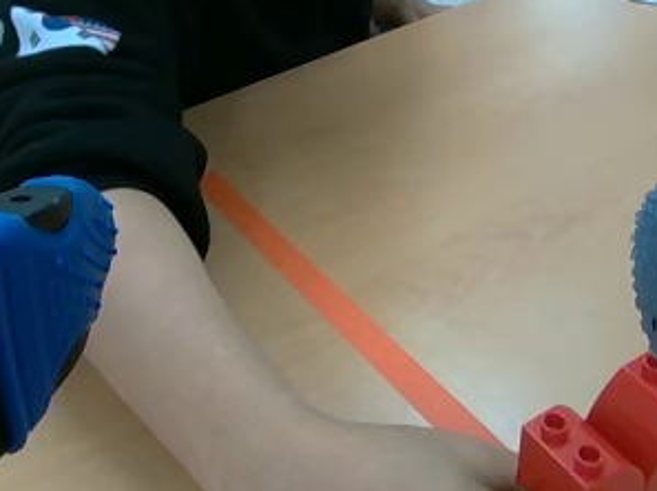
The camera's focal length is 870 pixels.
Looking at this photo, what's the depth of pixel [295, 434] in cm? 33.1
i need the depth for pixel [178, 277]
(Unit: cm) 39.6
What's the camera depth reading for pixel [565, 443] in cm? 27.6
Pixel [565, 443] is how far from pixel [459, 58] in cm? 49.8
